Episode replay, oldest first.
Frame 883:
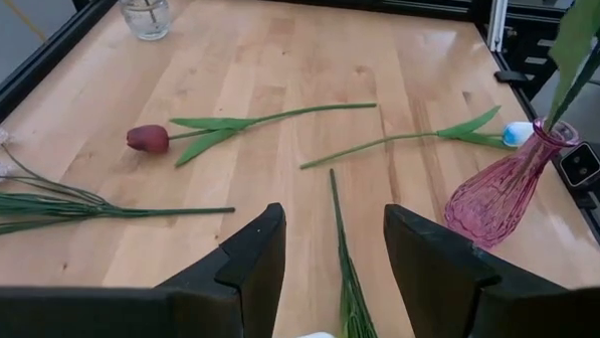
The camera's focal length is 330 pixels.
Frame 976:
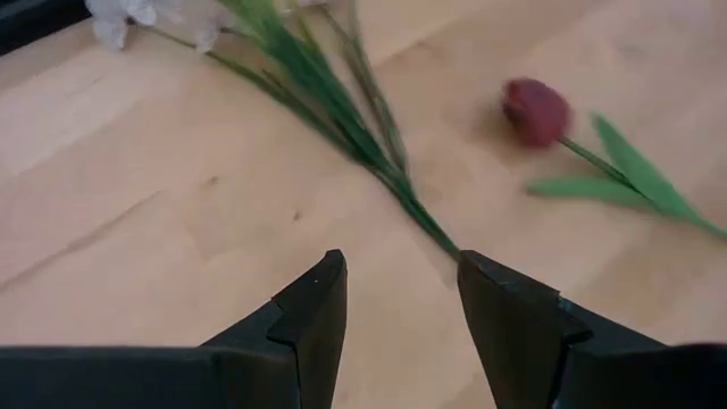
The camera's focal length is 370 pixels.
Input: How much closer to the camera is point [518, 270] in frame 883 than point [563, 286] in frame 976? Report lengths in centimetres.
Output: 16.4
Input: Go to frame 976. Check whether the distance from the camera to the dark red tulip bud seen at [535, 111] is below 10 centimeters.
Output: no
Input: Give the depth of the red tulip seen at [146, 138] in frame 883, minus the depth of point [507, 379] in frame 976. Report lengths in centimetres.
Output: 29.8
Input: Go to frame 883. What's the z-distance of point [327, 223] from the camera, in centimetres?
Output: 35.0
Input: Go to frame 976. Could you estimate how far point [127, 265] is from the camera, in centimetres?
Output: 19.3
